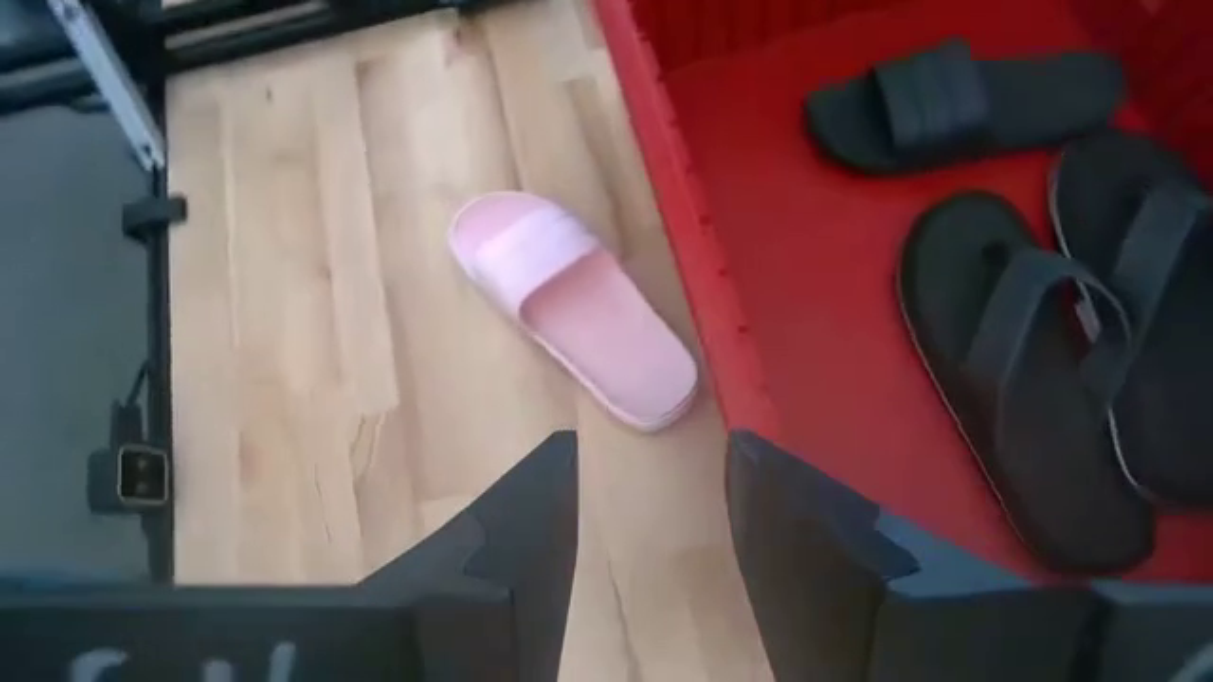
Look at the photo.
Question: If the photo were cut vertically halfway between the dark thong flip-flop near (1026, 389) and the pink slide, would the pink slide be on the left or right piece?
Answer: left

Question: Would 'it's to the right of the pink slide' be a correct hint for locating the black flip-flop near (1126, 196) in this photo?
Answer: yes

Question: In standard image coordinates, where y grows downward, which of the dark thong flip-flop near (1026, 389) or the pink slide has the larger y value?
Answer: the dark thong flip-flop

